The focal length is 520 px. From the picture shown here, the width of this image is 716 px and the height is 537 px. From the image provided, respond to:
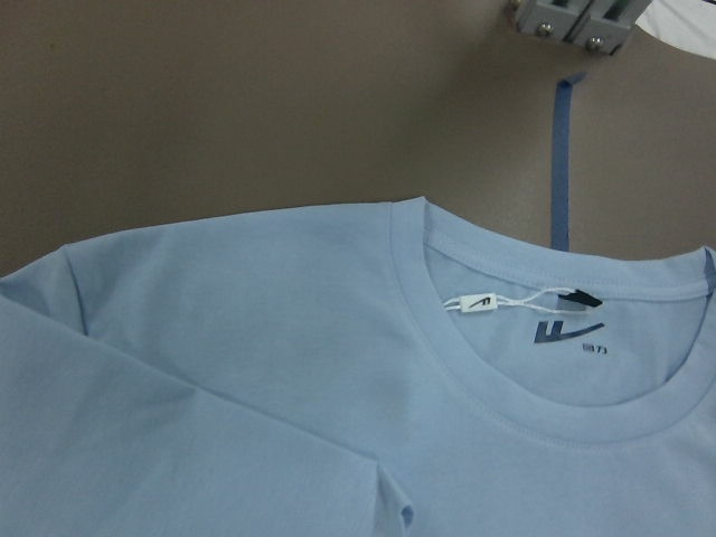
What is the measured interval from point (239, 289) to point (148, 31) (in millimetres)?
156

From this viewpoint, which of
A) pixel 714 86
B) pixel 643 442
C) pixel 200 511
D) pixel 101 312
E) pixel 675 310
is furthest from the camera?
pixel 714 86

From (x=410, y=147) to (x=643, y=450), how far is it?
188mm

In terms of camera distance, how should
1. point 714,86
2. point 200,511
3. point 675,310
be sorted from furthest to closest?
point 714,86 → point 675,310 → point 200,511

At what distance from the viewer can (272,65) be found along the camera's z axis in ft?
0.938

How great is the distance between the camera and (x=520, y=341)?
0.252 metres

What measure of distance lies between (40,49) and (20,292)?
132 millimetres

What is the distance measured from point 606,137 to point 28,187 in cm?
30.9

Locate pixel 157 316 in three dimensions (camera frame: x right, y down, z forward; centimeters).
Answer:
(-8.8, 1.9, 22.8)

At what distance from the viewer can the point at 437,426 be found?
0.757 feet

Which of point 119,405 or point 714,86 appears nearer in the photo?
point 119,405

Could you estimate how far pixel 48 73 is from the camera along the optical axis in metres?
0.261

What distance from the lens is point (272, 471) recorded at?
0.213 metres

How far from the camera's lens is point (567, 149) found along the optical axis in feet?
0.982

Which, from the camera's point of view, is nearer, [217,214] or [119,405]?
[119,405]

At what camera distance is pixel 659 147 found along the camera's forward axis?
12.29 inches

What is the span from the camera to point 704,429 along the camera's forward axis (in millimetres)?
251

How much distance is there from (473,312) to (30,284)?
0.199 metres

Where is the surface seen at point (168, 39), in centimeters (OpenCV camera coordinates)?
(-10.3, -12.5, 28.0)

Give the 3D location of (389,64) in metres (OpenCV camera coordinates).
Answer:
(0.018, -0.119, 0.300)

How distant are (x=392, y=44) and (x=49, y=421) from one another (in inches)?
10.22

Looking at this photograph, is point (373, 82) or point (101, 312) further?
point (373, 82)

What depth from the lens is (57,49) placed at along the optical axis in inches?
10.51
